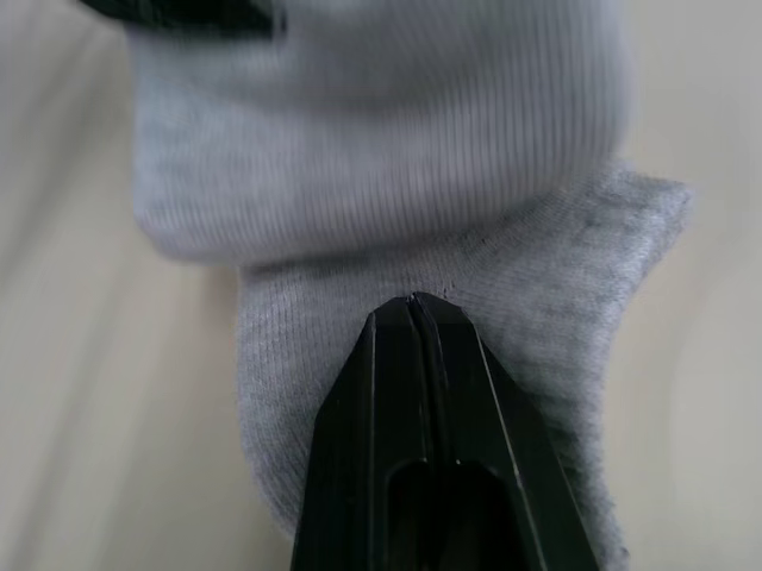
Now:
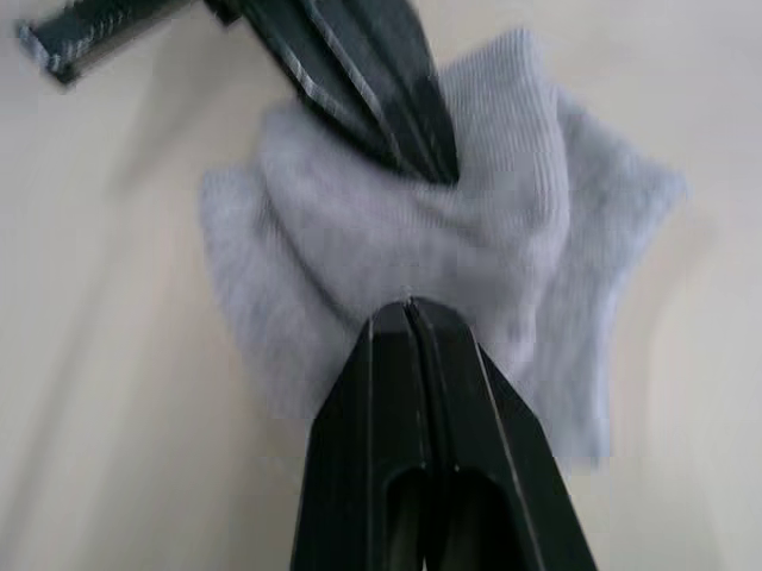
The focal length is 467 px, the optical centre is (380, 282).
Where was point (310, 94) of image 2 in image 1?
moved
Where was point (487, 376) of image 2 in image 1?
on the gripper
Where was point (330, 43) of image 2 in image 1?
moved
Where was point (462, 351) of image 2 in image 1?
on the gripper
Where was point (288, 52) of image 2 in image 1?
moved
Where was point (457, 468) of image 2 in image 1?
on the gripper
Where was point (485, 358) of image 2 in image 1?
on the gripper
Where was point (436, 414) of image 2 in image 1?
on the gripper
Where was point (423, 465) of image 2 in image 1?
on the gripper
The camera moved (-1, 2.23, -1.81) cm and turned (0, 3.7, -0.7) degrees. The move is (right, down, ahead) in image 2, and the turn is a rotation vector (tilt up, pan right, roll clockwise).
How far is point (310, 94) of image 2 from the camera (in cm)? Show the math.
Same point in image 1: it moved, so can't triangulate
Depth ≈ 11.0 cm
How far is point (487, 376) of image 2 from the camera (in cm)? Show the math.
Same point in image 1: it moves with the camera, so can't triangulate
Depth ≈ 6.8 cm
